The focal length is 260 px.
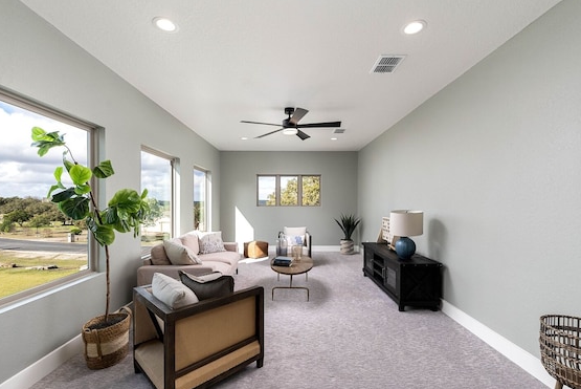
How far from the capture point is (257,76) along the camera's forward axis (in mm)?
3043

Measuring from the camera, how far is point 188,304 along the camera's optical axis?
5.73ft

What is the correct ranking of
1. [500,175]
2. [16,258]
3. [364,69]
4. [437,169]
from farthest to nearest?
1. [437,169]
2. [364,69]
3. [500,175]
4. [16,258]

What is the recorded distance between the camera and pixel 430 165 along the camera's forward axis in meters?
3.69

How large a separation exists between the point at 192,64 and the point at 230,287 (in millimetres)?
2283

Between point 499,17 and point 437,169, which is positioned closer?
point 499,17

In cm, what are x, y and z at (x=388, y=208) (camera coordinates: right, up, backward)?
(195, -29, -519)

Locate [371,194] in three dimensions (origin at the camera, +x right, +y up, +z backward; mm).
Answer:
(1944, -23, -6332)

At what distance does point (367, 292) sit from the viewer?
4016 millimetres

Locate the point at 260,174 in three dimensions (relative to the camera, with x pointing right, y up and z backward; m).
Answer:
(-0.86, 0.53, -7.37)

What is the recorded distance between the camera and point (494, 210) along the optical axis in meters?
2.53

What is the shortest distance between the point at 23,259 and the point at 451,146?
4.44 m

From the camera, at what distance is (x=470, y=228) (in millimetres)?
2842

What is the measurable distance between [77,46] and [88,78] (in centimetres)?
26

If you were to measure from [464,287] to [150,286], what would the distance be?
325 centimetres

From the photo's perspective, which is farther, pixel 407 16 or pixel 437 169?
pixel 437 169

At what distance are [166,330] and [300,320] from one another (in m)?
1.83

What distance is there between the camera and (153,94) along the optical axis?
3.58 metres

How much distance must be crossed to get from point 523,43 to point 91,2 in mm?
3409

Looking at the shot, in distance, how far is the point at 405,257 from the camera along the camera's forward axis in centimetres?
356

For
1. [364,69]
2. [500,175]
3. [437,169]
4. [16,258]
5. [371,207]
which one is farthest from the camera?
[371,207]

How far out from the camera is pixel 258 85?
3.28 metres
